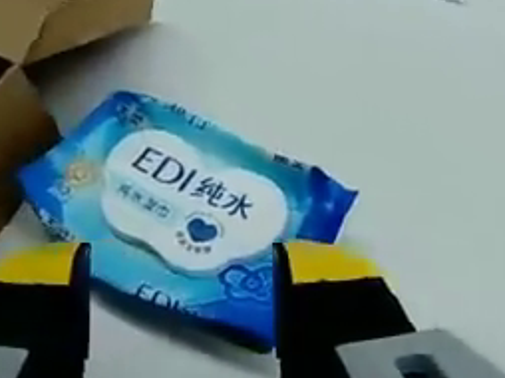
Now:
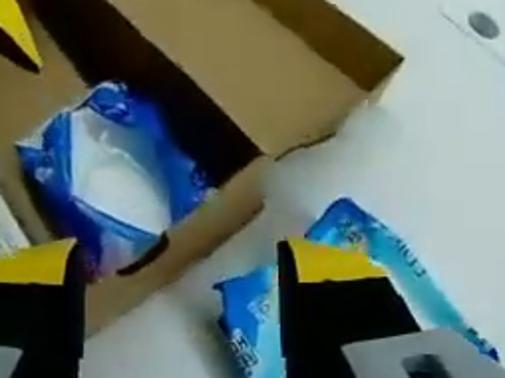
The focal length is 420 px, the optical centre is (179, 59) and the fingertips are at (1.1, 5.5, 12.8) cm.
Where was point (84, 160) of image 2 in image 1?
out of view
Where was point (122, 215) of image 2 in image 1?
out of view
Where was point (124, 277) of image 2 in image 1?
out of view
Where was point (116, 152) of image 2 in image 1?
out of view
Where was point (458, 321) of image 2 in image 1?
[258, 152]
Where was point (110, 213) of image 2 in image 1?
out of view
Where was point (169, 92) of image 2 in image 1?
out of view
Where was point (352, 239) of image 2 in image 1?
[135, 121]
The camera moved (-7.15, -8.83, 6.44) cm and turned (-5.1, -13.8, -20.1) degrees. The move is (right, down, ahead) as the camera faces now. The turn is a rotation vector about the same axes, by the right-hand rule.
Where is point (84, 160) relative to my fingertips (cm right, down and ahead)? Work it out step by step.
Same point in image 1: out of view, so can't triangulate
Depth ≈ 23.6 cm
Right of the camera ≈ -5.5 cm
Down from the camera ≈ 5.9 cm
Offset = (right, down, depth) - fingertips = (-5.5, 5.9, 23.6) - (1.1, 5.5, 12.8) = (-6.6, 0.4, 10.8) cm
Between the fingers? no
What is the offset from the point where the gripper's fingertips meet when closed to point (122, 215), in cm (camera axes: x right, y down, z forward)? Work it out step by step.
Same point in image 1: out of view, so can't triangulate
Depth ≈ 21.0 cm
Right of the camera ≈ -3.0 cm
Down from the camera ≈ 8.3 cm
Offset = (right, down, depth) - fingertips = (-3.0, 8.3, 21.0) - (1.1, 5.5, 12.8) = (-4.1, 2.8, 8.2) cm
Between the fingers? no
